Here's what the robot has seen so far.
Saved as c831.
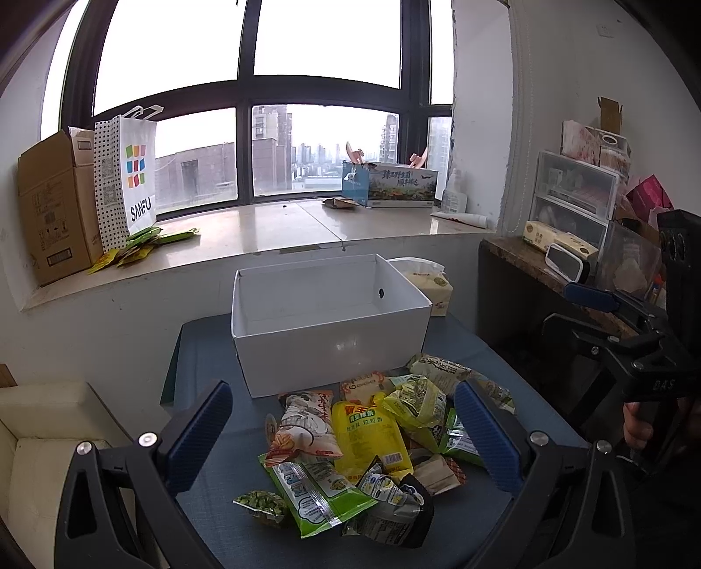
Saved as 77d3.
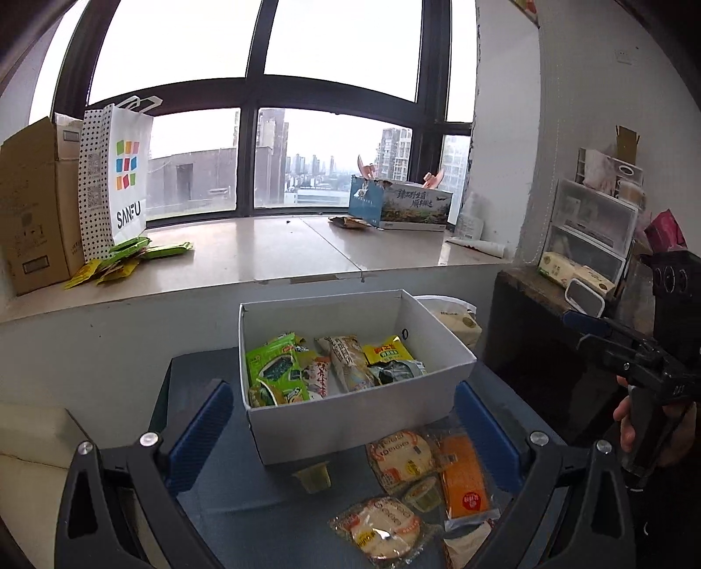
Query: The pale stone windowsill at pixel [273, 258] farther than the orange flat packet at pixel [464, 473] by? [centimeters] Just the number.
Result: 26.2
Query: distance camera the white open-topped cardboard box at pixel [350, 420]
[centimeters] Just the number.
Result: 28.2
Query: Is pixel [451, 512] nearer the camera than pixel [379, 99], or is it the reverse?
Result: pixel [451, 512]
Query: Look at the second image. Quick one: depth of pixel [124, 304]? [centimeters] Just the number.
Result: 34.3
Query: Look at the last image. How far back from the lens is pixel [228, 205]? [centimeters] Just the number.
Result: 85.9
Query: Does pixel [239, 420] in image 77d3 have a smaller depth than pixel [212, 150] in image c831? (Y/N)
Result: Y
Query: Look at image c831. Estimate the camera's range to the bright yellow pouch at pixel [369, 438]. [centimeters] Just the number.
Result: 28.8
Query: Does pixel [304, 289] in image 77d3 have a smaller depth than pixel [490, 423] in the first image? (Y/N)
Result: N
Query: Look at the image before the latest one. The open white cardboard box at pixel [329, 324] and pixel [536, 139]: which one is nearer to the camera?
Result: open white cardboard box at pixel [329, 324]
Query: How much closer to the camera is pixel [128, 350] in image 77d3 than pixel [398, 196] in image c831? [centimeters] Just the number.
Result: 53.6
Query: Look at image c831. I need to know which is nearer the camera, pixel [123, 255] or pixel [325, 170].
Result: pixel [123, 255]
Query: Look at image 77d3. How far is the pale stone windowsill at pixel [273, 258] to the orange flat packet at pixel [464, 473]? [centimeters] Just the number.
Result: 51.1
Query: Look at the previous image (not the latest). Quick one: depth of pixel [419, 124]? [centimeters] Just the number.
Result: 98.8
